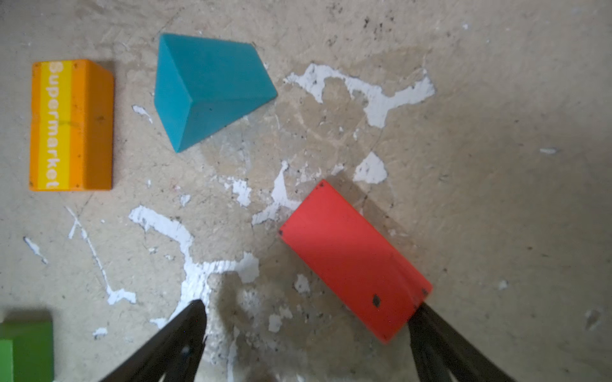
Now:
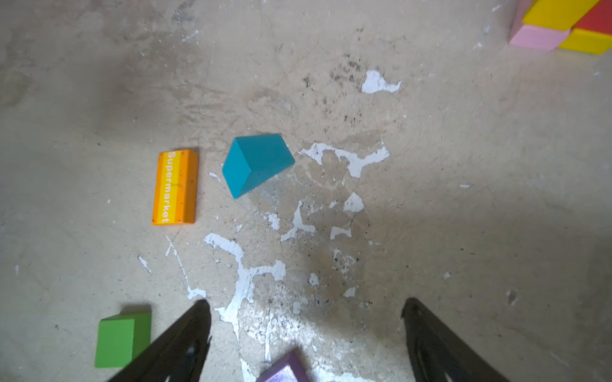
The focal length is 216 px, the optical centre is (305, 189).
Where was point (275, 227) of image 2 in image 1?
[244, 202]
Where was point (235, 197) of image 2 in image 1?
[178, 149]
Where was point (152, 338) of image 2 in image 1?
[56, 358]
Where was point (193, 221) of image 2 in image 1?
[110, 186]
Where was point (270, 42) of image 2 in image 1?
out of view
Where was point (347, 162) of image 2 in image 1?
[364, 101]
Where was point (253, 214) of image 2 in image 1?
[208, 179]
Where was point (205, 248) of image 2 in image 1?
[132, 229]
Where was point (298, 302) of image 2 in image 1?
[277, 315]
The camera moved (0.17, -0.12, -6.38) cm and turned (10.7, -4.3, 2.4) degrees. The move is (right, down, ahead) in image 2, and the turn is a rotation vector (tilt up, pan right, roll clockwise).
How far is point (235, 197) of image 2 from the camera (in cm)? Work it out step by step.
Match in image 1: (178, 149)
Lens distortion: small
Without the rotation = (178, 149) rotated by (-10.7, 4.3, -2.4) degrees = (200, 195)
Disparity in x = 200 - 235 = -35 px
Pixels from centre = 200 - 305 = -105 px
Depth = (focal length * move right - pixels from centre * move ahead) / disparity = (216 * 0.17 - (-105) * (-6.38)) / (-35) = (36.72 - 669.9) / (-35) = -633.18 / (-35) = 18.1 cm
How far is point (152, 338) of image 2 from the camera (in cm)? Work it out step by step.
Match in image 1: (56, 358)
Lens distortion: small, but non-square pixels can throw off triangulation
Depth by eye: about 16.6 cm
